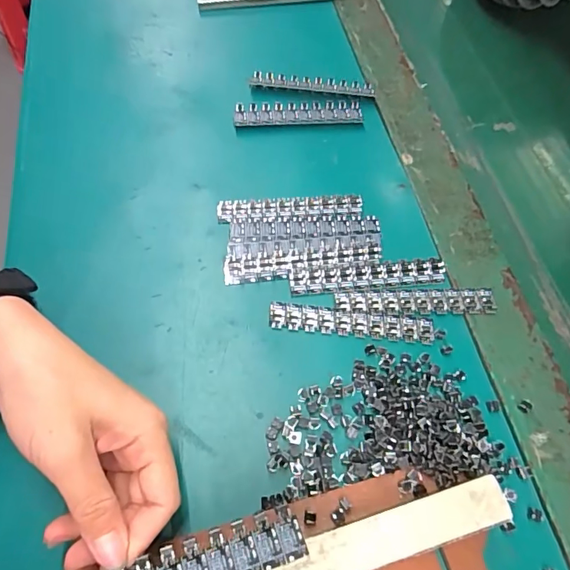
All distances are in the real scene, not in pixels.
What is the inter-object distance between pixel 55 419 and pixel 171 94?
0.994 ft

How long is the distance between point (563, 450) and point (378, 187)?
0.693 feet

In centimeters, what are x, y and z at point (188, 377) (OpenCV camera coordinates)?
(-6.1, 5.8, 28.3)

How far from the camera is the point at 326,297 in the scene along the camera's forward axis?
0.32 metres

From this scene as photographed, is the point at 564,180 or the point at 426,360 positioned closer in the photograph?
the point at 426,360

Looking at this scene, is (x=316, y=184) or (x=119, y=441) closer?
(x=119, y=441)

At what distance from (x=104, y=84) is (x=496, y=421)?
1.340 ft

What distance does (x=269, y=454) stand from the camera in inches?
10.38

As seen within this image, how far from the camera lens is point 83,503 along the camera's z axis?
19.6cm

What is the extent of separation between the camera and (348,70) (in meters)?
0.42

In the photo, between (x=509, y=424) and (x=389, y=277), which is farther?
(x=389, y=277)

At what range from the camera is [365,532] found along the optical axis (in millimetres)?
217

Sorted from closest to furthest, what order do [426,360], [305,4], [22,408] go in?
1. [22,408]
2. [426,360]
3. [305,4]

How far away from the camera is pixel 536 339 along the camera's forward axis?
12.27 inches

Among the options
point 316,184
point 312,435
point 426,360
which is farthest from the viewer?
point 316,184

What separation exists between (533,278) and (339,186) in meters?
0.16

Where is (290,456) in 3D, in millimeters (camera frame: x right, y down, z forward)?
(3, 98, 263)

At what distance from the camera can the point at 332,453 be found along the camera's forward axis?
10.44 inches

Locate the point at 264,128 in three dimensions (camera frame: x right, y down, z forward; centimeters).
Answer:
(-1.8, -13.3, 38.4)

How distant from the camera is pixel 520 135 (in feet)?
1.34

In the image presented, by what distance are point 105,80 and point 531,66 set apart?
1.280ft

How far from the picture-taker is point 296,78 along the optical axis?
0.41 meters

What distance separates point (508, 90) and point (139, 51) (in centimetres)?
34.3
